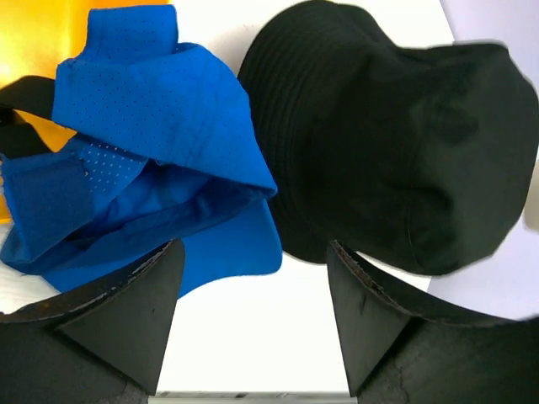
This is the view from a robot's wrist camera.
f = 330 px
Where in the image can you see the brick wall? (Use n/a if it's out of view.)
n/a
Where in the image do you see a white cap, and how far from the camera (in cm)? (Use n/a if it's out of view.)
n/a
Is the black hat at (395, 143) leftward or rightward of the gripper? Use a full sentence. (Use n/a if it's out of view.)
To grasp the black hat at (395, 143), the jaws have to slide right.
